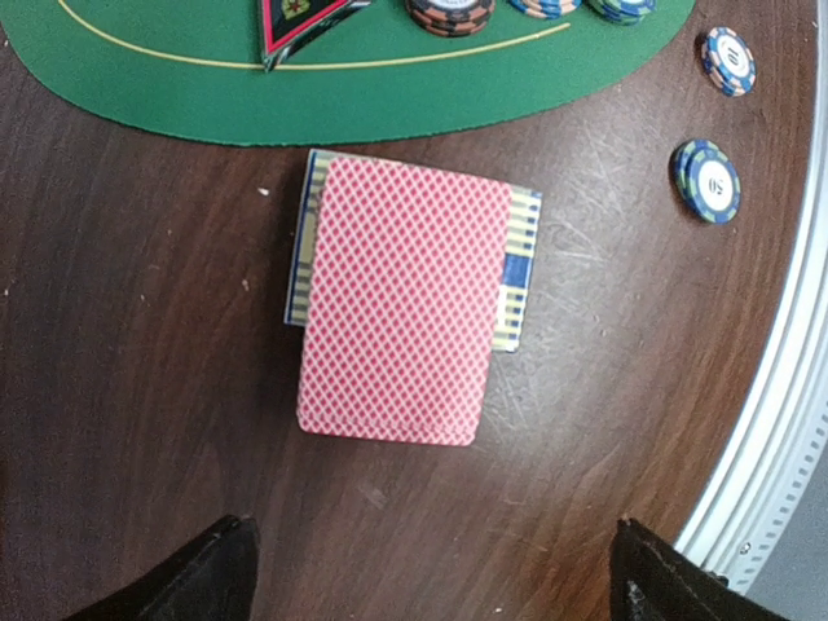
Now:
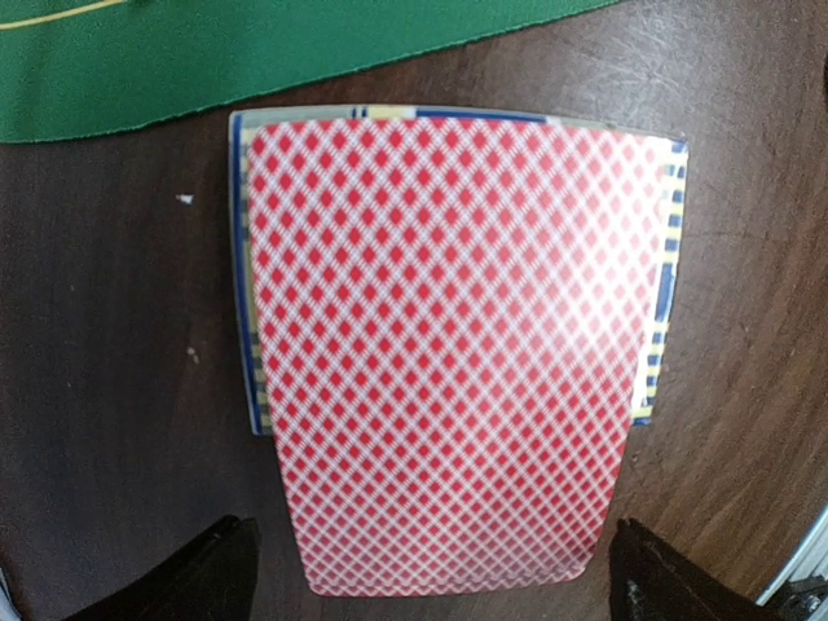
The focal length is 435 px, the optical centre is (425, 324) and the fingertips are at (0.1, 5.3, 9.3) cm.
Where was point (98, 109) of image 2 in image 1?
[218, 127]
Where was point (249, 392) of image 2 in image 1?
[290, 296]
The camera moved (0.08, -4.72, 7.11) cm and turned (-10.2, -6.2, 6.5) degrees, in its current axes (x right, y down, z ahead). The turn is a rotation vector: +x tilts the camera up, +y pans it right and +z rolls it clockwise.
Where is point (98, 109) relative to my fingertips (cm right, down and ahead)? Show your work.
In image 1: (218, 127)
Lens distortion: too large to triangulate
Depth by eye: about 7.8 cm
Right of the camera: about -8.1 cm
Down from the camera: about -5.4 cm
From the fingertips = (right, down, depth) - fingertips = (-8.1, -5.4, 7.8) - (0.1, 5.3, 9.3) = (-8.2, -10.7, -1.5) cm
Between the fingers? no
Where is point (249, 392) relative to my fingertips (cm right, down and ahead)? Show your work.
In image 1: (290, 296)
Lens distortion: small
With the camera's turn undone = (290, 296) rotated by (10.2, 6.2, -6.5) degrees = (331, 231)
Shift in y = 231 - 392 = -161 px
Pixels from centre = 231 - 324 = -93 px
Depth = (focal length * move down - pixels from centre * move ahead) / shift = (435 * (-4.72) - (-93) * 7.11) / (-161) = (-2053.2 - (-661.23)) / (-161) = -1391.97 / (-161) = 8.6 cm
Right of the camera: about -3.7 cm
Down from the camera: about 1.4 cm
From the fingertips = (right, down, depth) - fingertips = (-3.7, 1.4, 8.6) - (0.1, 5.3, 9.3) = (-3.8, -3.9, -0.7) cm
Between the fingers? no
